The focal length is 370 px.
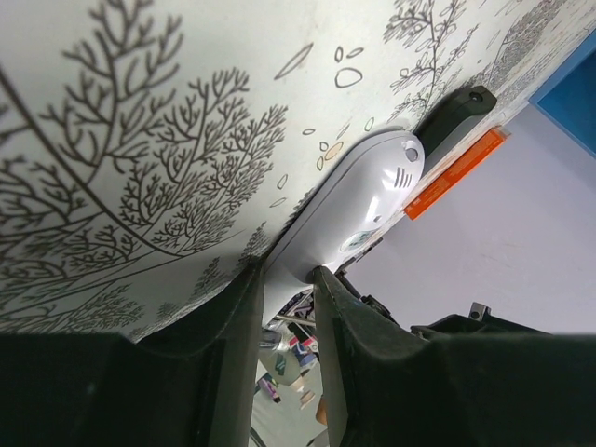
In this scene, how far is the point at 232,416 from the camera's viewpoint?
0.069 m

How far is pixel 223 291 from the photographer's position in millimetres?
107

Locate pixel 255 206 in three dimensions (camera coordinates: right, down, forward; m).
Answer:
(-0.009, -0.005, 0.095)

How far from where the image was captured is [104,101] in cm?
3.8

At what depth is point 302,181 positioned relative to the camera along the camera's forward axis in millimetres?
105

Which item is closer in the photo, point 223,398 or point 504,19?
point 223,398

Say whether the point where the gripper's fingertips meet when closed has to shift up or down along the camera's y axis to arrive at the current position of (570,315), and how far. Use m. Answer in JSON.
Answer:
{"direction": "down", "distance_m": 0.163}

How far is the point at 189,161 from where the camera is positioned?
58 millimetres

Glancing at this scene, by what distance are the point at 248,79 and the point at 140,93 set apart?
17mm

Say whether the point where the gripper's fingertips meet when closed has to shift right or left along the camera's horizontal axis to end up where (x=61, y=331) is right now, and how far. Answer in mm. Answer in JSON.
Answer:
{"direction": "left", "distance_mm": 46}

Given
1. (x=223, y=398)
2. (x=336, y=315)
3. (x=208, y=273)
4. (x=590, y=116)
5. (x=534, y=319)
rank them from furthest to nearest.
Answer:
(x=534, y=319), (x=590, y=116), (x=208, y=273), (x=336, y=315), (x=223, y=398)

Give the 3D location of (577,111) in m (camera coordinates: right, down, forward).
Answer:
(0.428, -0.172, 0.538)

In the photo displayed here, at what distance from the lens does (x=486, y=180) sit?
769 mm

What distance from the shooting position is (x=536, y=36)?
6.97 inches

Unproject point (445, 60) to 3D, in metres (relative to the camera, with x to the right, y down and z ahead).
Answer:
(0.046, -0.049, 0.107)

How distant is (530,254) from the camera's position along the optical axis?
29.67 inches

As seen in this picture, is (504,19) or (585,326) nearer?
(504,19)

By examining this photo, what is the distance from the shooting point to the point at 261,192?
90 mm

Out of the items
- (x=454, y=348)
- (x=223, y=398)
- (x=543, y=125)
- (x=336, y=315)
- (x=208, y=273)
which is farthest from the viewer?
(x=543, y=125)

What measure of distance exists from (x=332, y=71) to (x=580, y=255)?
0.863 metres

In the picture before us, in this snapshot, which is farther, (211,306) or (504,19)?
(504,19)

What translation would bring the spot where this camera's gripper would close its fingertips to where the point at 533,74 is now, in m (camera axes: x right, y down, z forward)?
(0.211, -0.149, 0.162)

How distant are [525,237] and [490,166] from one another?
0.538 feet

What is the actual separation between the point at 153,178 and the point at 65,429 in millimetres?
35

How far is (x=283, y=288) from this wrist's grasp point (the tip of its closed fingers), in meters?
0.008

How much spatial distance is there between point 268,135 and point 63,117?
0.126 ft

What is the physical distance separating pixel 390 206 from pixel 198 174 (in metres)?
0.079
